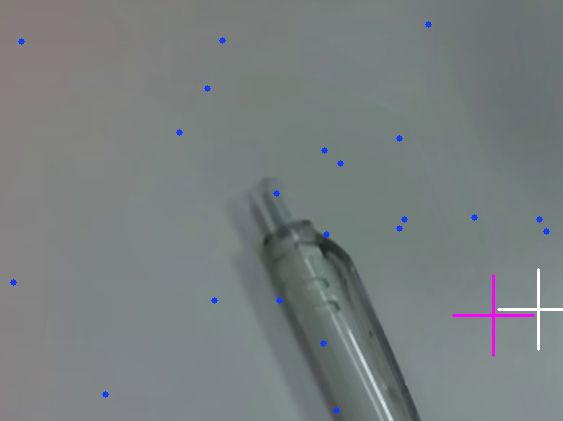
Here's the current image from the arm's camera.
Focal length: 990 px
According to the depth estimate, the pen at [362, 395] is 7.9 inches from the camera.
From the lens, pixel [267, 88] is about 8.7 inches away.
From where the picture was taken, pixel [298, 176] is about 8.5 inches away.
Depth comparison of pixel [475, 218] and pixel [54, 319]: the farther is pixel [475, 218].
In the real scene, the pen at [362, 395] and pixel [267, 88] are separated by 2.8 inches, point to point.
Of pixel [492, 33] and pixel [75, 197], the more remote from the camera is pixel [492, 33].
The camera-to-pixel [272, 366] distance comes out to 7.9 inches.
